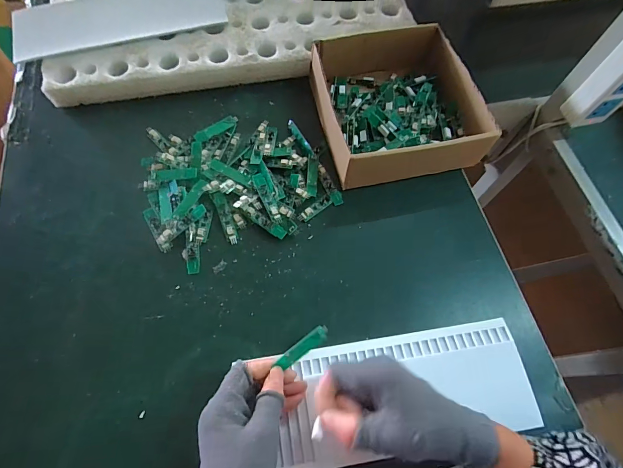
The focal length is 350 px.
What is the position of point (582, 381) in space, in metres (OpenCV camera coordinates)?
(0.829, 0.451, 1.078)

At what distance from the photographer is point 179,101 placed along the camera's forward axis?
1.696 ft

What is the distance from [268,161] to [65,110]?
30.9cm

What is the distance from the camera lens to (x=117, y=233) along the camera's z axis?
16.85 inches

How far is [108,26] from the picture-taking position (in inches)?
21.17

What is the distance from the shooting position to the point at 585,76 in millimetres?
447

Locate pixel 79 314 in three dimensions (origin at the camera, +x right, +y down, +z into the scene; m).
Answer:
(-0.254, 0.088, 0.387)

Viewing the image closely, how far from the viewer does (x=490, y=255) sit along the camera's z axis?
43.0 cm

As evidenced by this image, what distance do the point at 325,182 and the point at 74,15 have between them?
0.472m

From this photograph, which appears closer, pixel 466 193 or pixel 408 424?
pixel 408 424

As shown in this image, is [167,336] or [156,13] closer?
[167,336]

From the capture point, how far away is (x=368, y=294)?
40.8cm

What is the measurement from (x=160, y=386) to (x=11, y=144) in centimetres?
38.8

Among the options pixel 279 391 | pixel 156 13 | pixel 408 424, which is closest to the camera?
pixel 408 424

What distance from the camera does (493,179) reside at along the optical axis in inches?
25.80

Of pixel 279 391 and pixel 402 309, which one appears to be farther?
pixel 402 309

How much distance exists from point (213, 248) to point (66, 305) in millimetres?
170

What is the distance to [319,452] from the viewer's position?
33.5cm

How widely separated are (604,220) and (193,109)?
1.890 ft

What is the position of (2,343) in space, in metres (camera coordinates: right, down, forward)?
(-0.327, 0.116, 0.373)

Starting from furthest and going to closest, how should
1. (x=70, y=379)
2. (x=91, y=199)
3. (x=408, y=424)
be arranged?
(x=91, y=199), (x=70, y=379), (x=408, y=424)

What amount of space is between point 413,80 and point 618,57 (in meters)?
0.234

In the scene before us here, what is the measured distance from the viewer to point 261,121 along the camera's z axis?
50.2 cm
